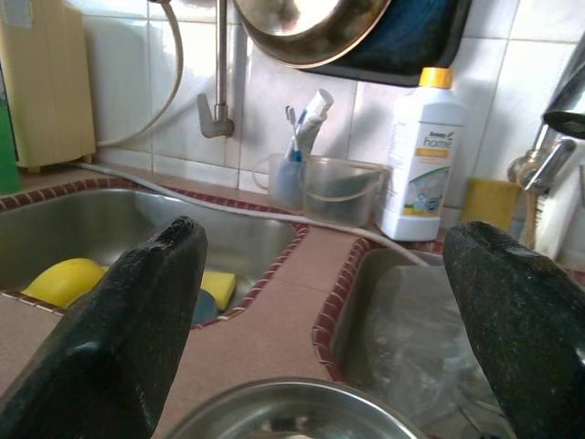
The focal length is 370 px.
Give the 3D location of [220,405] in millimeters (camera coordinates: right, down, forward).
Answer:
(-38, 100, 192)

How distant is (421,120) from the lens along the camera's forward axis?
1.457ft

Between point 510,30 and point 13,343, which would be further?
point 510,30

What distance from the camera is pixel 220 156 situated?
26.06 inches

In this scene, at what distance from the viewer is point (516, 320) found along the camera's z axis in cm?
7.0

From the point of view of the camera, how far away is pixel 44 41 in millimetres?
577

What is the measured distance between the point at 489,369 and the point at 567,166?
1.525 ft

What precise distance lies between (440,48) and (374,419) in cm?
44.8

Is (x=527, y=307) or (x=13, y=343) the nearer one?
(x=527, y=307)

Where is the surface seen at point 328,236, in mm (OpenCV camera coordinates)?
(48, 29, 493)

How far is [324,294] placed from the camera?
0.353m

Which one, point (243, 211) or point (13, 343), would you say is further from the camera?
point (243, 211)

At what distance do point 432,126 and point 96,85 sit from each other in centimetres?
61.7

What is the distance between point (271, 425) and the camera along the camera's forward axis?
195 mm

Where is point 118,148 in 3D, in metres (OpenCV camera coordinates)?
(-0.345, -0.130, 0.728)

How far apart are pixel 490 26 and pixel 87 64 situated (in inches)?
25.93

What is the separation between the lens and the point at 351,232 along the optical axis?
50.1cm

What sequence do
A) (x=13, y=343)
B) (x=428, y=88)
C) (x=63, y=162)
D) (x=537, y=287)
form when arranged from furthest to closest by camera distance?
(x=63, y=162), (x=428, y=88), (x=13, y=343), (x=537, y=287)

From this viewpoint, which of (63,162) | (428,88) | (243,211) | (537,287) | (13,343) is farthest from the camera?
(63,162)

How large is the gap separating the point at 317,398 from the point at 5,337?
0.740 feet

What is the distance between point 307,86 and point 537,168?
1.110ft

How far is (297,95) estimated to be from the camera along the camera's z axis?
0.586 m

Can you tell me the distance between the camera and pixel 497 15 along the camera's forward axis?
476 mm
